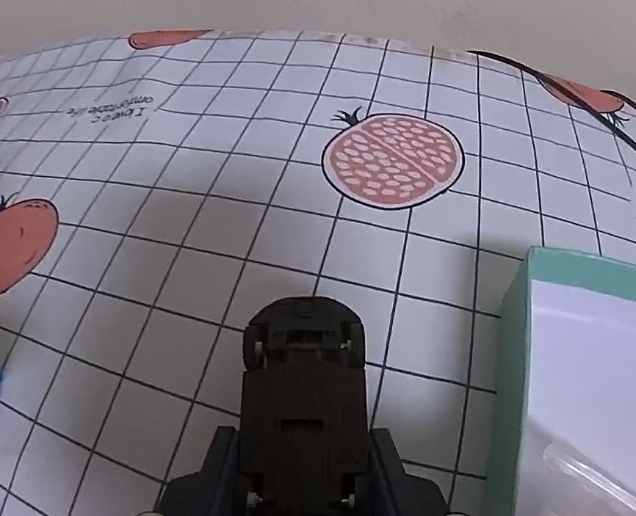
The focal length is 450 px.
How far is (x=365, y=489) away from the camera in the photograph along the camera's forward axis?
0.320 ft

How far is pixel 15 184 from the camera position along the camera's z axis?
0.702ft

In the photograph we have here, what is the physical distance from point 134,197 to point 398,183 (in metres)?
0.119

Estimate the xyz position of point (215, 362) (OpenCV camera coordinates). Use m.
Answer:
(-0.035, 0.035, 0.147)

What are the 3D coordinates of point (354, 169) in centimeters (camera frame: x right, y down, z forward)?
(1.6, -4.0, 20.0)

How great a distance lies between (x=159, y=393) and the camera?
141 millimetres

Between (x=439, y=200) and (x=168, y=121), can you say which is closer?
(x=439, y=200)

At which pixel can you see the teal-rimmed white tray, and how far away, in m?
[517,318], 0.128 m

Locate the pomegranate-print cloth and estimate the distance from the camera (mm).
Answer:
[157,245], 179 mm

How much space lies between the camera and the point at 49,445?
0.422ft

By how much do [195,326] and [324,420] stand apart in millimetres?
68

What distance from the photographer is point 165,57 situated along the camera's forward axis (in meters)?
0.276

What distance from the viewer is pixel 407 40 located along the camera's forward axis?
0.979 ft

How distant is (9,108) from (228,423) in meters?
0.298

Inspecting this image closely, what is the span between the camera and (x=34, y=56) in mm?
320

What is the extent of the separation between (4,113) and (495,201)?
33.1 cm

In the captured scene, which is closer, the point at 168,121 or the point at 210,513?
the point at 210,513

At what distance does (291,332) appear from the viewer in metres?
0.126

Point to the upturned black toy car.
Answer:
(304,429)

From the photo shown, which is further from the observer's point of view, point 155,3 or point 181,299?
point 155,3
